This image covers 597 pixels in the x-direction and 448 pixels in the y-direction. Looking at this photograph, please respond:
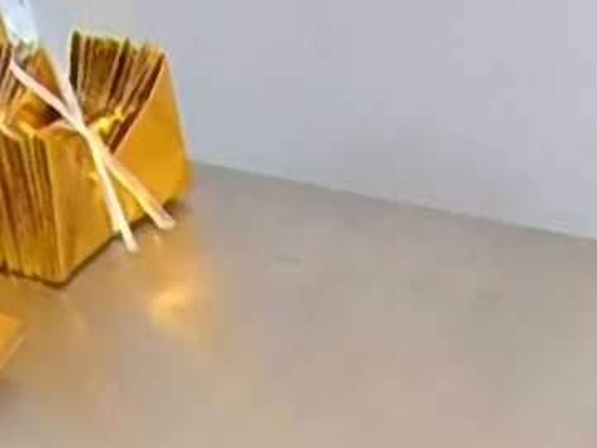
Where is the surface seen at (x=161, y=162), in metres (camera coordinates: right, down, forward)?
(-0.066, -0.030, 0.629)

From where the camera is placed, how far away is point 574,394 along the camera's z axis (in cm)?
47.9

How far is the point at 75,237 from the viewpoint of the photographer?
1.893ft

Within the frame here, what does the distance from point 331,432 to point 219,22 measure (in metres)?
0.547

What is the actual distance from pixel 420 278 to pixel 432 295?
1.3 cm

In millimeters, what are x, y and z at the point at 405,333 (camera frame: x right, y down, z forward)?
(45, 45, 520)

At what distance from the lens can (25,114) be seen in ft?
2.056

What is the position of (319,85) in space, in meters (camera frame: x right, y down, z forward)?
(0.017, -0.107, 0.980)

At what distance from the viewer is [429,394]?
48.6cm

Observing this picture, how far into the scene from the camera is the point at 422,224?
1.907ft

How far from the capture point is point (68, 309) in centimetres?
58.0

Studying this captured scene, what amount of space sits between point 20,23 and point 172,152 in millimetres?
439

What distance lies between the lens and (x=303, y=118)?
1022 mm

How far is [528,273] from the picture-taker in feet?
1.767

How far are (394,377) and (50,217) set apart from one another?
16.9 cm

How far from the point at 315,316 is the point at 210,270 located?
0.224ft

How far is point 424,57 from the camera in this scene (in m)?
0.884
